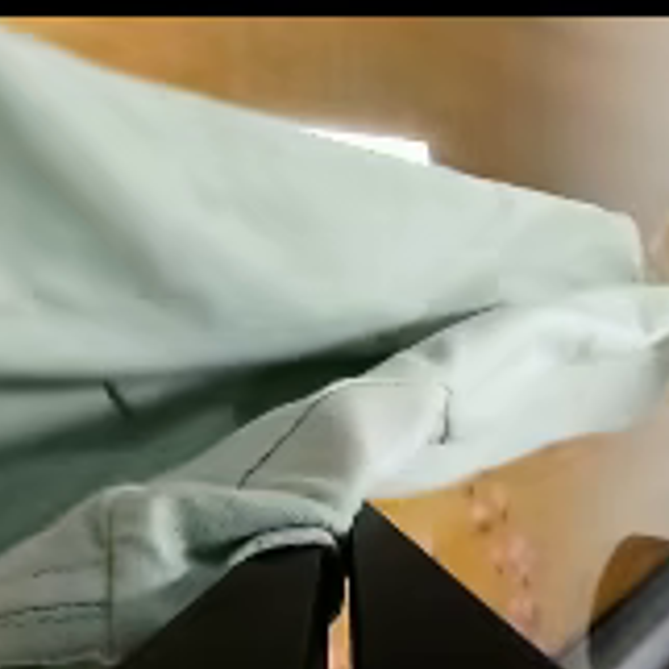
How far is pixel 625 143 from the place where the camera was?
2.470 ft

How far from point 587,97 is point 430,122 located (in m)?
0.21

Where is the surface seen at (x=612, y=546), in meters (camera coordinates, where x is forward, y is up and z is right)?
(0.787, -0.169, 0.222)

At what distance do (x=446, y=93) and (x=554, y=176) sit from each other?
0.14 metres

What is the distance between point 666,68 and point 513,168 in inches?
11.01

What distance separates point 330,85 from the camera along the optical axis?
46.7 centimetres

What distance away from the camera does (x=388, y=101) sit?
0.51 metres

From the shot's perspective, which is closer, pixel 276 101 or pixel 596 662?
pixel 276 101

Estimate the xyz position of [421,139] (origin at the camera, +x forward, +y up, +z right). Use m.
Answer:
(0.530, 0.103, 0.046)

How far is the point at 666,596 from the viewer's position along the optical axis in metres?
0.89

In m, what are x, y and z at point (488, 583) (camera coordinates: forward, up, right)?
(0.619, -0.156, 0.096)

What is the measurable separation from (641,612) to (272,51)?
618 millimetres

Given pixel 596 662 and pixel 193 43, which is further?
pixel 596 662

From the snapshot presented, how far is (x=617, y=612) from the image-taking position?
0.81 metres

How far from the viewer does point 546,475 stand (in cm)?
67.9

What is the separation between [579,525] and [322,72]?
16.42 inches

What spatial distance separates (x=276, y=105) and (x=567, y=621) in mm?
464

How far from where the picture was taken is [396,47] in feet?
1.68

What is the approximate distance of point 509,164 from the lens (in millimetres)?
609

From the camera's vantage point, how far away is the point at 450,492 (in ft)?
1.88
